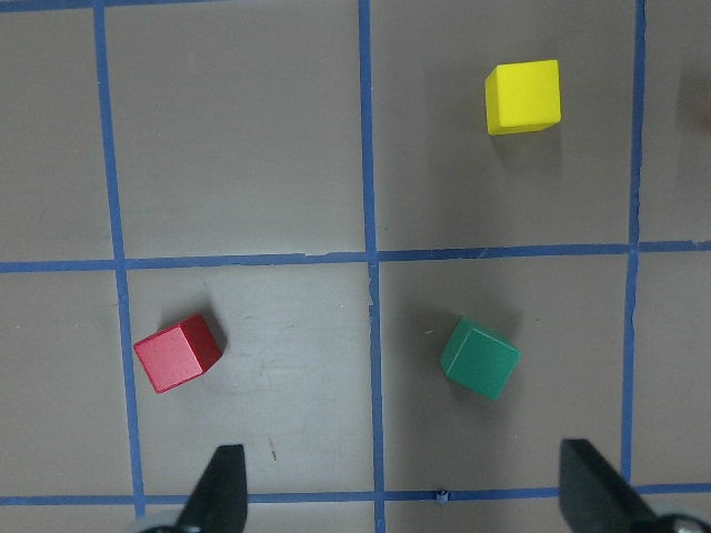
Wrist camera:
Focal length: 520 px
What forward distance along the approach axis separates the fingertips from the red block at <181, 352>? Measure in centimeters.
Still 28.0 cm.
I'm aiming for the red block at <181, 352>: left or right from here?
Left, that's it.
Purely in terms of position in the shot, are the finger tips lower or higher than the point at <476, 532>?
The finger tips are higher in the shot.
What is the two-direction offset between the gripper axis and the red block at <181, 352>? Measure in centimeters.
Move 16.7 cm left and 4.7 cm down.
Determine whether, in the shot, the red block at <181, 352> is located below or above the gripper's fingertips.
The red block at <181, 352> appears above the gripper's fingertips in the shot.
